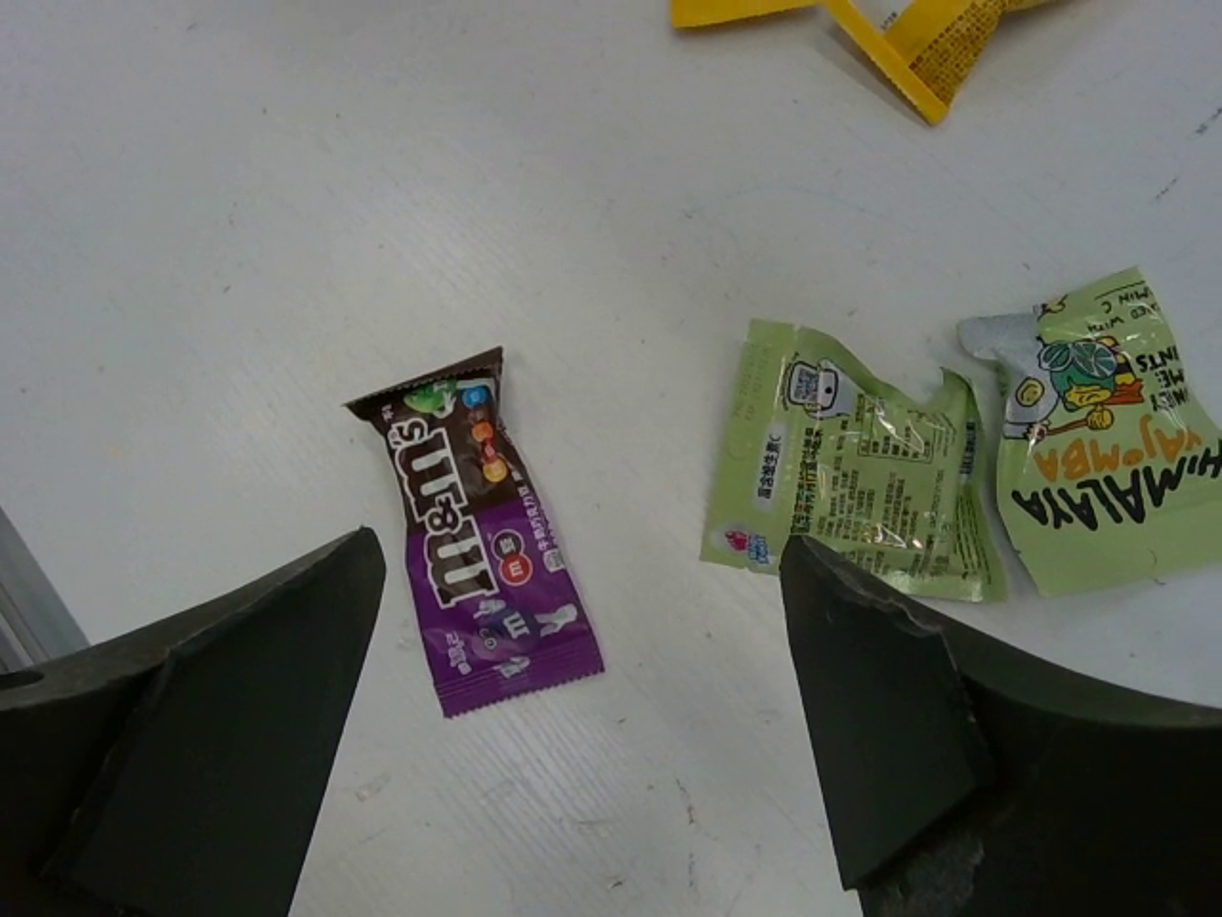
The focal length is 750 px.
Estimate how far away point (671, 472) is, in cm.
28.5
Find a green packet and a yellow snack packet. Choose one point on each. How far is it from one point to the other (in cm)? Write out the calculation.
Green packet: pixel (833, 457), depth ≈ 26.3 cm
Yellow snack packet: pixel (927, 42), depth ≈ 29.1 cm
Difference in the image plane ≈ 17.0 cm
Depth difference = 29.1 − 26.3 = 2.8 cm
Distance = √(difference in the image plane² + depth difference²) = √(17.0² + 2.8²) = 17.2 cm
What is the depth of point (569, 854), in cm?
26.0
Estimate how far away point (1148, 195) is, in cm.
28.5
